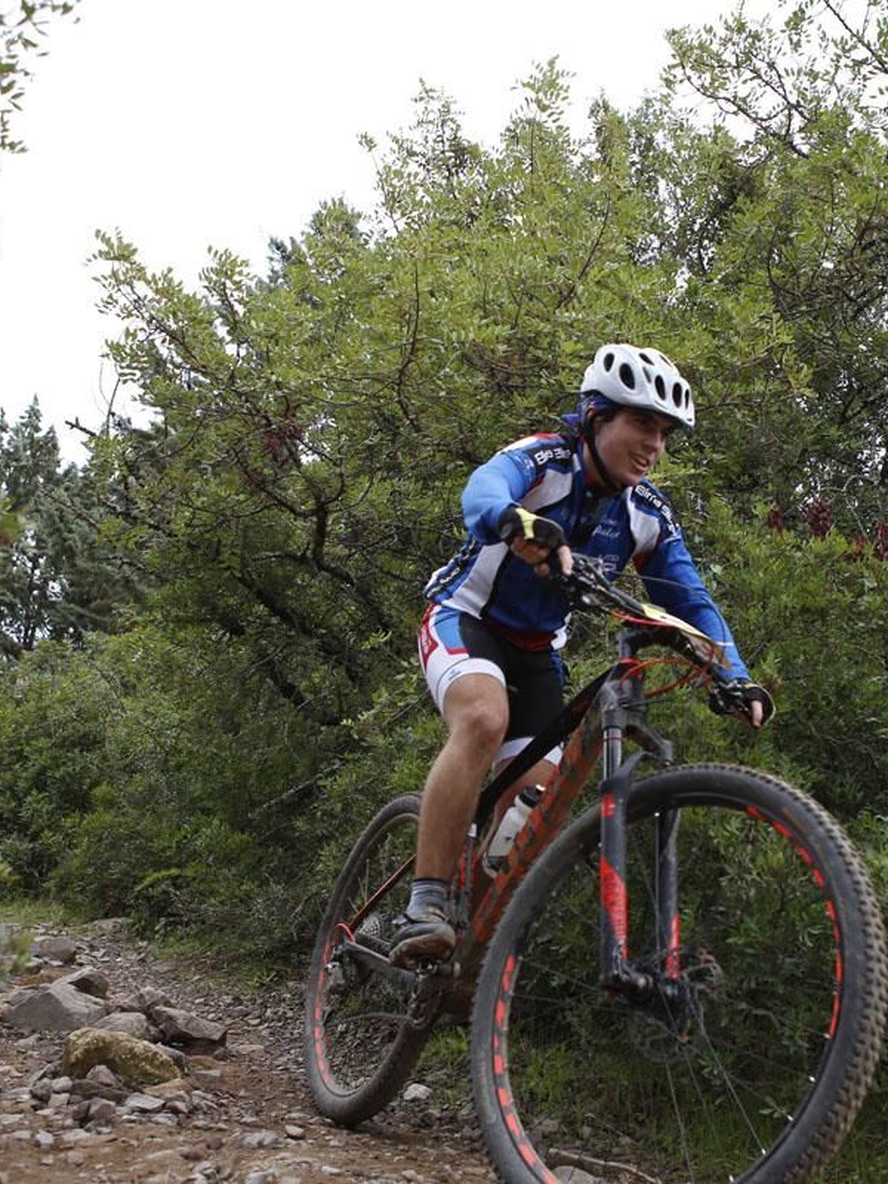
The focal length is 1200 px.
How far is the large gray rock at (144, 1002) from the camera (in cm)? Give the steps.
Edges: (111, 1010), (162, 990)
Real size ≈ 25.0 cm
Size in the image = sqrt((162 - 111)^2 + (1010 - 990)^2) = 55 px
Depth = focal length * real size / size in the image = 1200 * 25.0 / 55 = 545.5 cm
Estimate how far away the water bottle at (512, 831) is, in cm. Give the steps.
Edges: (533, 786), (487, 870)
Real size ≈ 31.6 cm
Size in the image = sqrt((533 - 487)^2 + (870 - 786)^2) = 96 px
Depth = focal length * real size / size in the image = 1200 * 31.6 / 96 = 395.0 cm
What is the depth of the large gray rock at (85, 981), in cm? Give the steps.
Edges: (61, 977), (108, 994)
Real size ≈ 23.5 cm
Size in the image = sqrt((108 - 61)^2 + (994 - 977)^2) = 50 px
Depth = focal length * real size / size in the image = 1200 * 23.5 / 50 = 564.0 cm
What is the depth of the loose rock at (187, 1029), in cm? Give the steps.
Edges: (149, 1014), (224, 1045)
Real size ≈ 34.0 cm
Size in the image = sqrt((224 - 149)^2 + (1045 - 1014)^2) = 81 px
Depth = focal length * real size / size in the image = 1200 * 34.0 / 81 = 503.7 cm
